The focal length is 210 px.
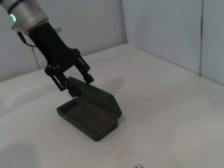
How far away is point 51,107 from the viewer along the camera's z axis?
1.889 ft

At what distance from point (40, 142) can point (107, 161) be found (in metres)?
0.161

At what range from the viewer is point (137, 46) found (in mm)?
862

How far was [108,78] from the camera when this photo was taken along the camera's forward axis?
0.676 m

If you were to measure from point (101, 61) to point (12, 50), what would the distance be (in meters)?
0.314

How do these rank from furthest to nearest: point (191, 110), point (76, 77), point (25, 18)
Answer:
1. point (76, 77)
2. point (191, 110)
3. point (25, 18)

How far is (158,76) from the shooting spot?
64.4 centimetres

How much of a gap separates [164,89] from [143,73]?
11.9 centimetres

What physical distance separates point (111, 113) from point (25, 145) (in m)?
0.193

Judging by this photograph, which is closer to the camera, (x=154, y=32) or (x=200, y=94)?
(x=200, y=94)

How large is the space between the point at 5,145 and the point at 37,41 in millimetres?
236

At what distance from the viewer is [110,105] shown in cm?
45.9

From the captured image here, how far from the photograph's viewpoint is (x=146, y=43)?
79.1cm

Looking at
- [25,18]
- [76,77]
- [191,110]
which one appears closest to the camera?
[25,18]

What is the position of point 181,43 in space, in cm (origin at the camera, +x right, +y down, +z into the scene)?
(19.5, -12.0, 61.8)

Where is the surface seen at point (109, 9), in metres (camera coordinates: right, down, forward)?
(-0.021, -0.295, 0.836)

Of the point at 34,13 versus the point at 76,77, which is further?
the point at 76,77

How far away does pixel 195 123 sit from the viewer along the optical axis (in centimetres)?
44.0

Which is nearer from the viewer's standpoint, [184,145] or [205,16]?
[184,145]

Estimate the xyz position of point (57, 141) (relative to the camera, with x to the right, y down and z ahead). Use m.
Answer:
(-0.120, 0.120, 0.447)

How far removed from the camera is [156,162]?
1.195ft

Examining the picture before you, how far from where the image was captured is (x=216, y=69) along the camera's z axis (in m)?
0.538

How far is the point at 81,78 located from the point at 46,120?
0.222 metres
